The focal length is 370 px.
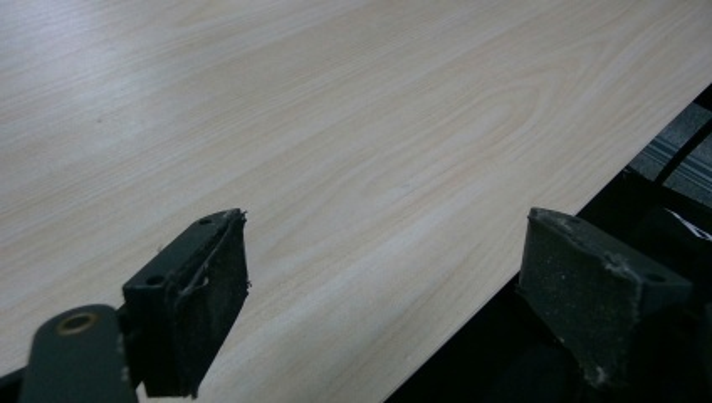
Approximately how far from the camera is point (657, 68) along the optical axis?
230mm

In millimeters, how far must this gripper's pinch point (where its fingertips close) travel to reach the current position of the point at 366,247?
35

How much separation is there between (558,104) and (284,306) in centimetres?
18.2

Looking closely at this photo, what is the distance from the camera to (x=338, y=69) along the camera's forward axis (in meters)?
0.21

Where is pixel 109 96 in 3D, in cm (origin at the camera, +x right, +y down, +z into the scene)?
(-13.0, -5.6, 19.1)

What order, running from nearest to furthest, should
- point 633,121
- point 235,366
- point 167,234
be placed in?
1. point 235,366
2. point 167,234
3. point 633,121

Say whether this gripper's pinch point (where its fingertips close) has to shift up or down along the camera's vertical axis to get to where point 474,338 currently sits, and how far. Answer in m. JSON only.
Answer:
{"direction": "down", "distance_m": 0.040}

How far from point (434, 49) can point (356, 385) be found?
0.20m

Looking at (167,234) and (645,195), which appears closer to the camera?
(167,234)

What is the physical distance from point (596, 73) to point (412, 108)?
12.5cm

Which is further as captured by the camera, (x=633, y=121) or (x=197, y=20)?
(x=197, y=20)

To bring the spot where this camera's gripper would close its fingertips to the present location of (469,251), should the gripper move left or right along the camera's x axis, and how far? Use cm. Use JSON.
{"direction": "right", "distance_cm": 3.6}

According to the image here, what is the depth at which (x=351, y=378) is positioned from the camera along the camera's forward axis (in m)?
0.12

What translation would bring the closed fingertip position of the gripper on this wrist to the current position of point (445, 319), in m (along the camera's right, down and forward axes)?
(0.023, 0.035, 0.018)

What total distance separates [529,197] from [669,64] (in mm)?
165

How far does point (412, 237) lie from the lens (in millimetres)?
150

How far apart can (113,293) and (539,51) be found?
0.26 meters

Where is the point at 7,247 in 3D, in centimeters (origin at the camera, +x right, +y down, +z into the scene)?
(-13.4, 1.8, 13.9)

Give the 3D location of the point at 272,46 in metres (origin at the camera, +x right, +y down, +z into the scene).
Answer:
(-0.051, -0.096, 0.223)

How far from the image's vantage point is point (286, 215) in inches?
6.04

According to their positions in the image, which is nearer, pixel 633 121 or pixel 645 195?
pixel 645 195

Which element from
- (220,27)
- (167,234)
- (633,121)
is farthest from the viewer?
(220,27)

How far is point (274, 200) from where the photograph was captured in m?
0.16

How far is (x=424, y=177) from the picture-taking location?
16.9 cm

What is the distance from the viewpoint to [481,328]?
0.419 feet

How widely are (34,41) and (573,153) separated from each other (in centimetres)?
31.0

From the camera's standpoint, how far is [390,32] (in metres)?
0.24
